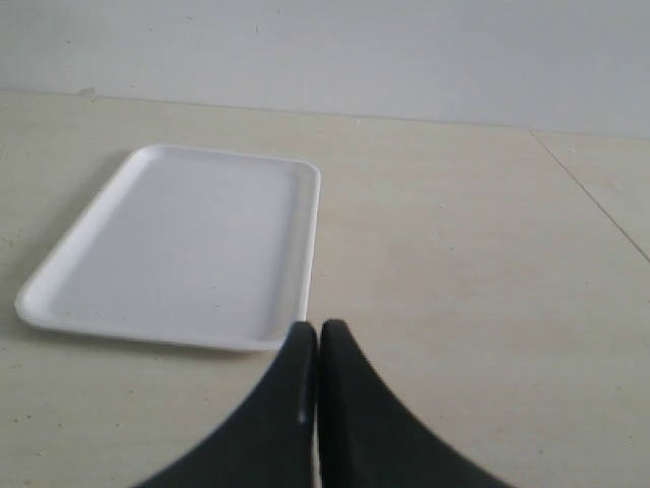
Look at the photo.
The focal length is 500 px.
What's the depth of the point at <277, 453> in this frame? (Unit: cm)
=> 6.7cm
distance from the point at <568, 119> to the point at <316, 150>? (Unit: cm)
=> 37.5cm
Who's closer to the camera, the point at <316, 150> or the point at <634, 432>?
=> the point at <634, 432>
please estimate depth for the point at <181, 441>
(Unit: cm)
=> 28.0cm
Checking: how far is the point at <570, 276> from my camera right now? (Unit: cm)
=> 44.3cm
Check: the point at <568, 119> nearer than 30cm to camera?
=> nope
